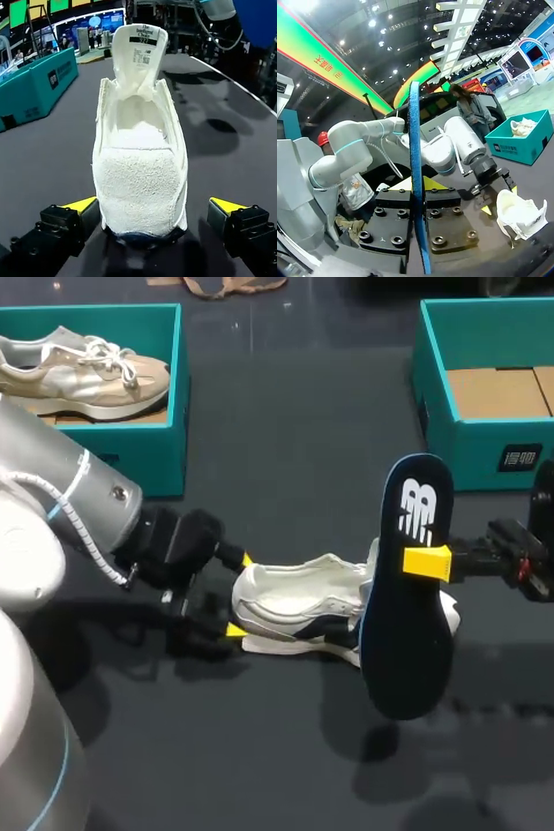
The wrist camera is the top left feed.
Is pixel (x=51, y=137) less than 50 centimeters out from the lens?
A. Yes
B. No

A

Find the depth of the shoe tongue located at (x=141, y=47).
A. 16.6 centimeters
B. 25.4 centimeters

A

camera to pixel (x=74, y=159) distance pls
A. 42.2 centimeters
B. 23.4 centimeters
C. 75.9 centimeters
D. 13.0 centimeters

B

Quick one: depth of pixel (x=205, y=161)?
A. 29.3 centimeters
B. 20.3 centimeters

B

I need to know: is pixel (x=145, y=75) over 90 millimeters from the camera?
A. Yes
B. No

A

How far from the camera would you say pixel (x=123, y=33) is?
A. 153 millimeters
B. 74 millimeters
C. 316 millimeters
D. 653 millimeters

A

